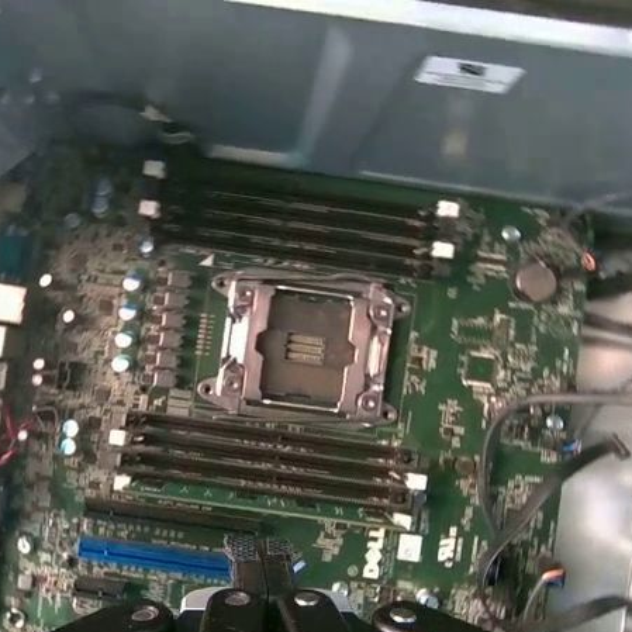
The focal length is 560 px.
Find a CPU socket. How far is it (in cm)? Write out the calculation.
Location: (306, 341)
Endpoints: (225, 340), (387, 352)
Size in pixels = sqrt((387 - 225)**2 + (352 - 340)**2) = 162 px
True size ~ 8.3 cm
Distance = focal length * true size / size in pixels = 560 * 8.3 / 162 = 28.7 cm
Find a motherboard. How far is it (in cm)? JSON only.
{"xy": [270, 352], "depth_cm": 28.5}
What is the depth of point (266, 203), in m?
0.289
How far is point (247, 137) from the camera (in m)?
0.264
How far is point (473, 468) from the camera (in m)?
0.286
